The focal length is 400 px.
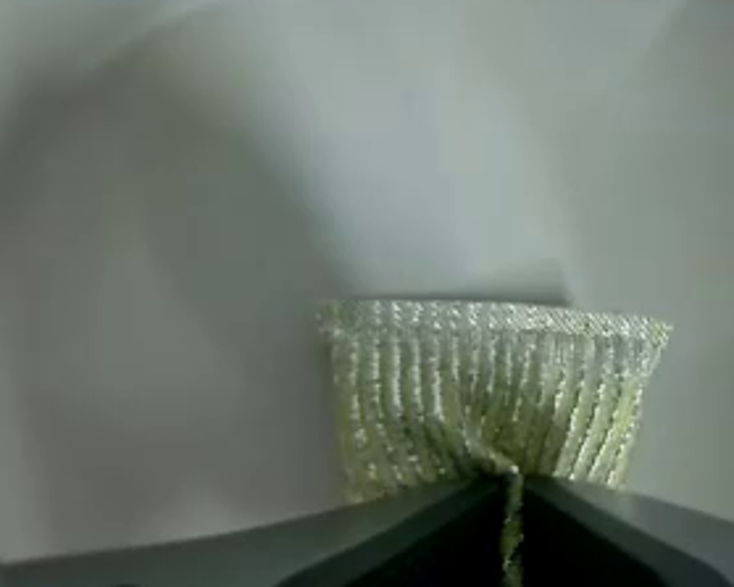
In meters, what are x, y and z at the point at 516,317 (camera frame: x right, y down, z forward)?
(0.043, 0.007, 0.109)

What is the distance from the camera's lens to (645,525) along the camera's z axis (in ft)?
0.199

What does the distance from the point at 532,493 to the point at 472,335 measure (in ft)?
0.157

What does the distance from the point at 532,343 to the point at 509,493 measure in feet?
0.145

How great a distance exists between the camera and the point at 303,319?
125 mm

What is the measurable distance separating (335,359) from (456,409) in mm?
41

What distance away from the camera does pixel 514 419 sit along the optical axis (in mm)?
108

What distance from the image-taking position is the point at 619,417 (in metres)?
0.097

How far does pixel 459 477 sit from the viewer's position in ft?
0.363

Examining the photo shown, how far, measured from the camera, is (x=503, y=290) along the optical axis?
0.114 meters

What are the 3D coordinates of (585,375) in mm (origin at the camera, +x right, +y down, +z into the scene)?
(62, 25, 101)

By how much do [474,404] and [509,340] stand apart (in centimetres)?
2.2

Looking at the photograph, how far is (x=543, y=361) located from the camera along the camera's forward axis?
4.17 inches

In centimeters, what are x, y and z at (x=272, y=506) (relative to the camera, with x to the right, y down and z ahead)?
(-3.3, 6.6, 12.3)

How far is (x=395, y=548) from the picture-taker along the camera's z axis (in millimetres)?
74

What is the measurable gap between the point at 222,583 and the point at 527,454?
8.5 cm

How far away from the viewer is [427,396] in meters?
0.118
